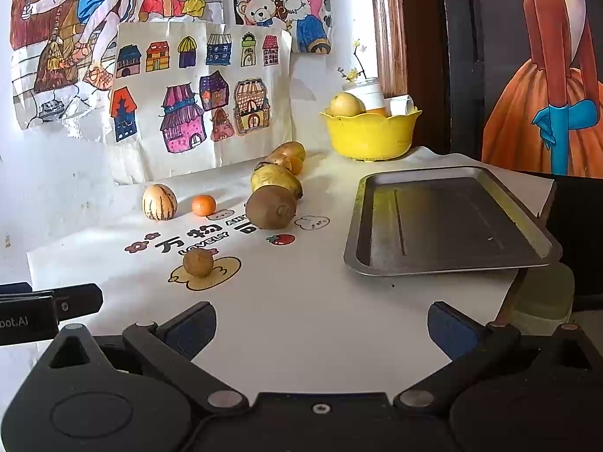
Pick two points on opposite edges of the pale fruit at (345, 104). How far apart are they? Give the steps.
Actual size: about 6.2 cm
Edges: (329, 104), (363, 104)
Size in the image = 363 - 329 = 34 px
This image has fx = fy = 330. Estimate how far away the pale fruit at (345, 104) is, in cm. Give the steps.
Depth = focal length * actual size / size in the image = 330 * 6.2 / 34 = 60.2 cm
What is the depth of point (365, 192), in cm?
44.5
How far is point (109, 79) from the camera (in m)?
0.373
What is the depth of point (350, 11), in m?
0.666
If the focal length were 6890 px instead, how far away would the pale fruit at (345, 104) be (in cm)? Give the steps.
Depth = focal length * actual size / size in the image = 6890 * 6.2 / 34 = 1256.4 cm
